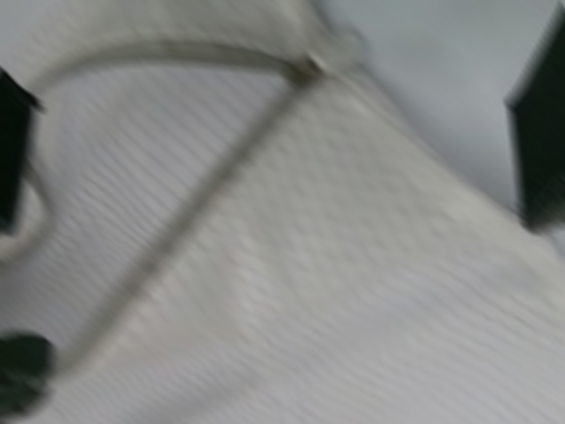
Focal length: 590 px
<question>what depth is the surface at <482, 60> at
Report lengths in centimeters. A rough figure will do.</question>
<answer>It's 19 cm away.</answer>
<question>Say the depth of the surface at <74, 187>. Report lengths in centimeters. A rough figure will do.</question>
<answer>Looks like 28 cm.</answer>
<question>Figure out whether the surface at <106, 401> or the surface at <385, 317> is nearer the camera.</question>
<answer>That's the surface at <385, 317>.</answer>
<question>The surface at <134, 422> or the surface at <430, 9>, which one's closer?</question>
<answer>The nearer one is the surface at <430, 9>.</answer>
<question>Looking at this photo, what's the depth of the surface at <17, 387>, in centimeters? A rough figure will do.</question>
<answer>The depth is 21 cm.</answer>
